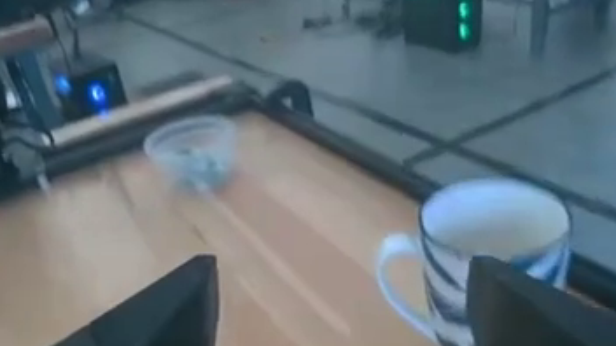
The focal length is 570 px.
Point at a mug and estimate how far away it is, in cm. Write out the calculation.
Location: (499, 219)
Edge pixels: (413, 328), (545, 191)
Size in the image = sqrt((545 - 413)^2 + (328 - 191)^2) = 190 px
Physical size: about 12.2 cm
Distance = focal length * physical size / size in the image = 570 * 12.2 / 190 = 36.6 cm
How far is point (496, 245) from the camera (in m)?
0.37
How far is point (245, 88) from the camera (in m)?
0.89
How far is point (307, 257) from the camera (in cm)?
51.5
